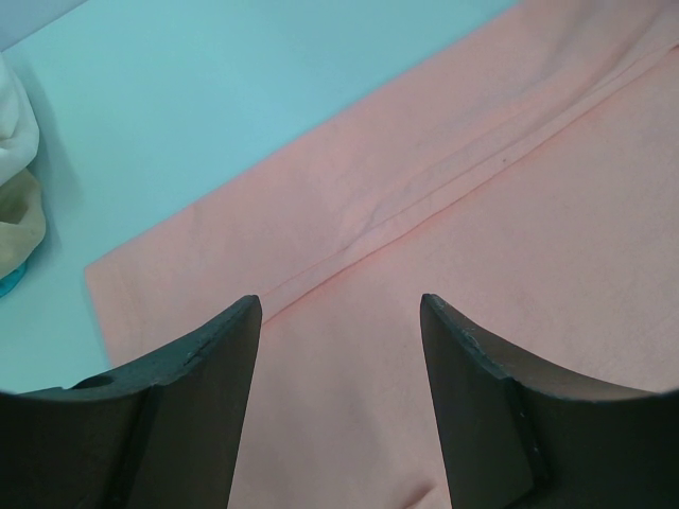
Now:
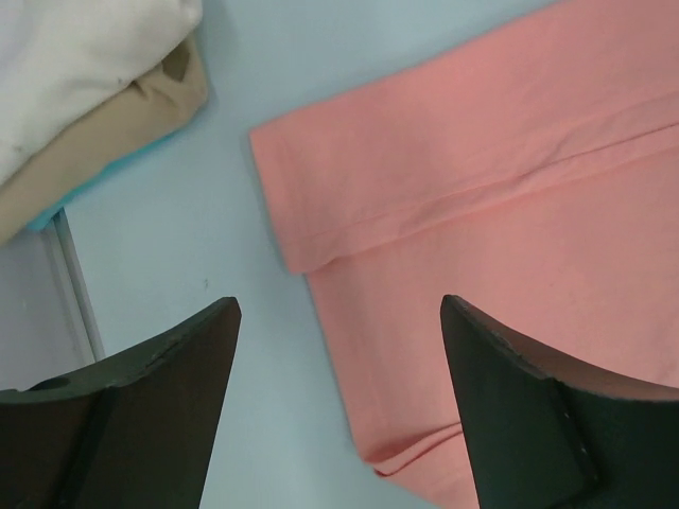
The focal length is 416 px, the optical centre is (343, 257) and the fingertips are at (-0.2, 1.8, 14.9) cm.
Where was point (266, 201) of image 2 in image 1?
[102, 332]
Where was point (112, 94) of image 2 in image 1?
out of view
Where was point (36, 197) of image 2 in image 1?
out of view
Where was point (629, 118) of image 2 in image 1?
[422, 179]
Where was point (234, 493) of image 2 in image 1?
out of view
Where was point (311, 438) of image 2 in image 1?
out of view
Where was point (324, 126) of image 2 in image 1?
[156, 249]
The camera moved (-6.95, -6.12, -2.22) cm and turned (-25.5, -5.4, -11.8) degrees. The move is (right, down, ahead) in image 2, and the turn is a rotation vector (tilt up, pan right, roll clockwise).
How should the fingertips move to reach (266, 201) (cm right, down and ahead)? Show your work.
Match in image 1: (102, 332)
Lens distortion: small
Corrected for the turn = (102, 332) rotated by (25.5, 5.4, 11.8) degrees = (152, 98)
Shift in x = 152 − 266 = -114 px
Pixels from centre = 152 − 343 = -191 px
Depth = (focal length × move right − pixels from centre × move ahead) ÷ shift = (416 × (-6.95) − (-191) × (-2.22)) ÷ (-114) = (-2891.2 − 424.02) ÷ (-114) = -3315.22 ÷ (-114) = 29.1 cm
Right of the camera = (x − centre x) × depth ÷ focal length = (266 − 343) × 29.1 ÷ 416 = -5.4 cm
Down from the camera = (y − centre y) × depth ÷ focal length = (201 − 257) × 29.1 ÷ 416 = -3.9 cm
From the fingertips = (right, down, depth) − fingertips = (-5.4, -3.9, 29.1) − (-0.2, 1.8, 14.9) = (-5.2, -5.7, 14.2) cm
Between the fingers? no
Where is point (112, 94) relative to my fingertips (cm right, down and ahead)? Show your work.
Match in image 1: out of view, so can't triangulate
Estimated depth ≈ 23.4 cm
Right of the camera ≈ -13.1 cm
Down from the camera ≈ -9.3 cm
From the fingertips = (right, down, depth) − fingertips = (-13.1, -9.3, 23.4) − (-0.2, 1.8, 14.9) = (-12.9, -11.1, 8.5) cm
Between the fingers? no
